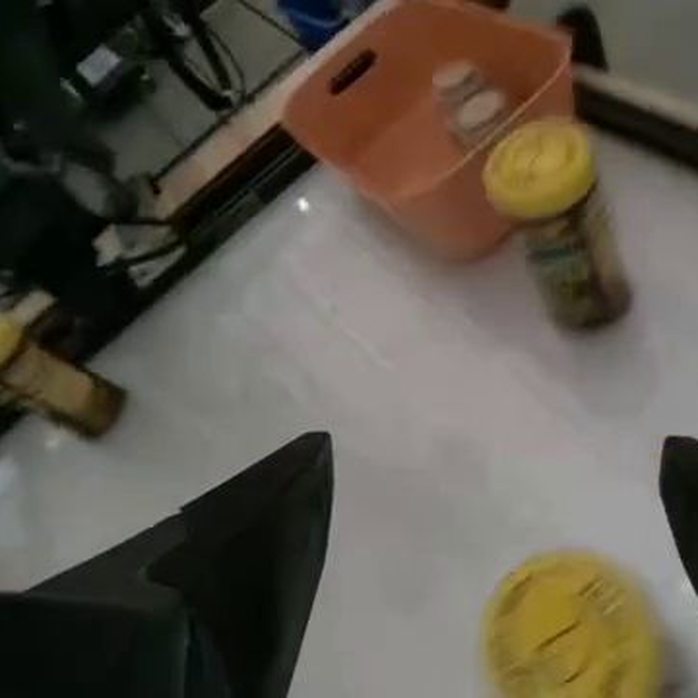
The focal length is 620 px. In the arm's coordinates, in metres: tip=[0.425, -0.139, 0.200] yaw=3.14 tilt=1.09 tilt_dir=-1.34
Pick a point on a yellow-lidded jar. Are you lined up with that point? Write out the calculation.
Yellow-lidded jar: at (541, 187)
Spot straight below the gripper: (647, 644)
Error right in the picture ≈ 0.002 m
Error up in the picture ≈ 0.169 m
Picture right, in the arm's axes = (cos(yaw), sin(yaw)) = (cos(3.14), sin(3.14)) = (-1.000, 0.002)
Picture up, in the arm's axes = (-sin(yaw), cos(yaw)) = (-0.002, -1.000)
Move = error right × picture right + error up × picture up = 0.002 × (-1.000, 0.002) + 0.169 × (-0.002, -1.000) = (-0.002, -0.169) m
Goal = tip + move = (0.425, -0.139) + (-0.002, -0.169) = (0.423, -0.308) m
Length of the move = √((-0.002)² + (-0.169)²) = 0.169 m
Lined up (within 0.02 m)? 0.169 ≥ 0.02, so no
